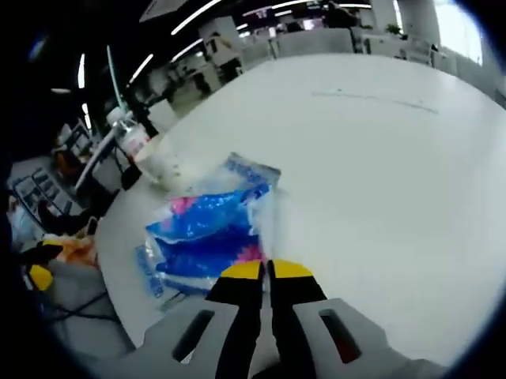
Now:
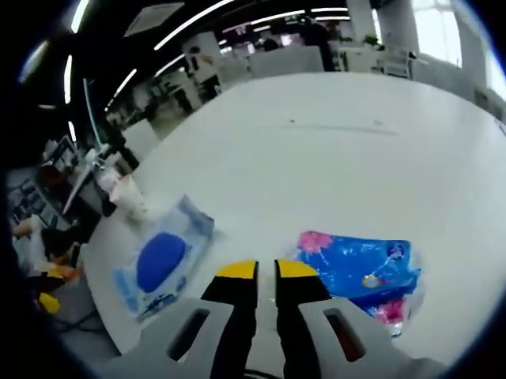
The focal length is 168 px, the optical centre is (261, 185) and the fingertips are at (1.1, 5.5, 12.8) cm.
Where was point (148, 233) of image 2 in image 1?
[182, 197]
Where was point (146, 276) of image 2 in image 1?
[179, 248]
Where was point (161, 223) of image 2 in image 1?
[200, 186]
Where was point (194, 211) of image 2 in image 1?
[248, 165]
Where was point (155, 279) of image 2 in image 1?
[192, 250]
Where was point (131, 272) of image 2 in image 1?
[158, 245]
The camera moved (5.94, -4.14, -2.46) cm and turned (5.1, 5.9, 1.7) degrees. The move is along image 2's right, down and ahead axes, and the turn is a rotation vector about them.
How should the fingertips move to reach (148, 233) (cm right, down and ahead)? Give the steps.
Match in image 1: (182, 197)
Lens distortion: too large to triangulate
Depth ≈ 23.2 cm
Right of the camera ≈ -19.4 cm
Down from the camera ≈ 8.2 cm
Offset = (right, down, depth) − fingertips = (-19.4, 8.2, 23.2) − (1.1, 5.5, 12.8) = (-20.5, 2.7, 10.4) cm
Between the fingers? no
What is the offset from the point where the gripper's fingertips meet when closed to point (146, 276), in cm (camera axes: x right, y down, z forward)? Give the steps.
Match in image 1: (179, 248)
Lens distortion: too large to triangulate
Depth ≈ 17.4 cm
Right of the camera ≈ -16.6 cm
Down from the camera ≈ 13.3 cm
Offset = (right, down, depth) − fingertips = (-16.6, 13.3, 17.4) − (1.1, 5.5, 12.8) = (-17.7, 7.8, 4.6) cm
Between the fingers? no
